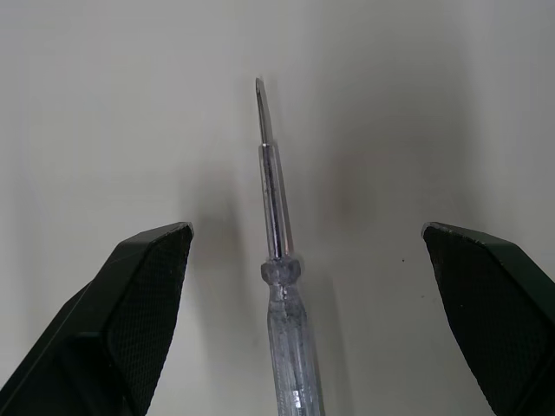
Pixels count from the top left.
**Question:** Which is the more distant of the point at 433,95 and the point at 119,245?
**Answer:** point at 433,95

**Question:** depth from camera for the point at 346,64
I need it in cm.
**Answer:** 11

**Question:** How far off is the point at 43,185 from whoever took this picture? I need it in cm.
**Answer:** 11

